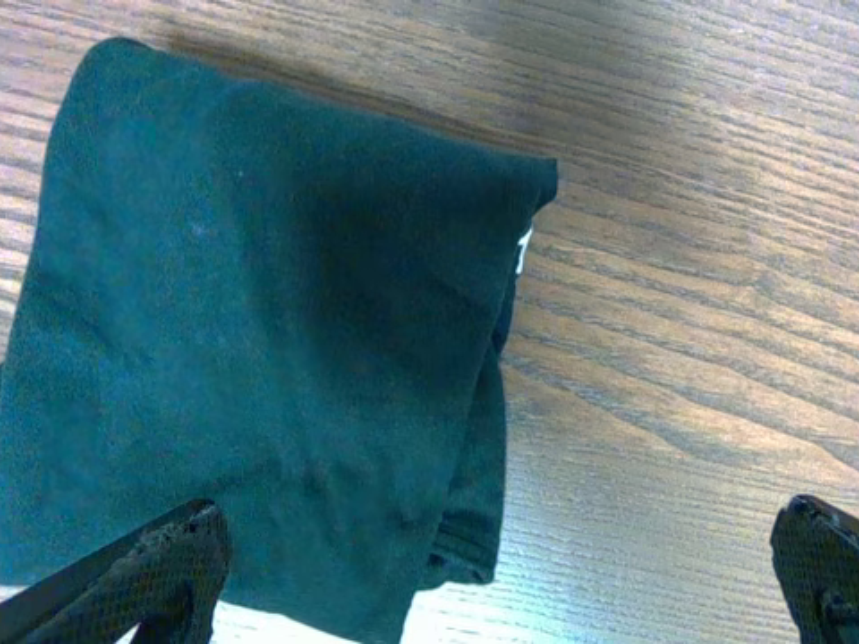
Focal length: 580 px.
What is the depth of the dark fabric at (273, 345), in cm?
17.8
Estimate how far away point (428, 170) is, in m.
0.181
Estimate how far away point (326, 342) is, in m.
0.182
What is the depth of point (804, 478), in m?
0.229
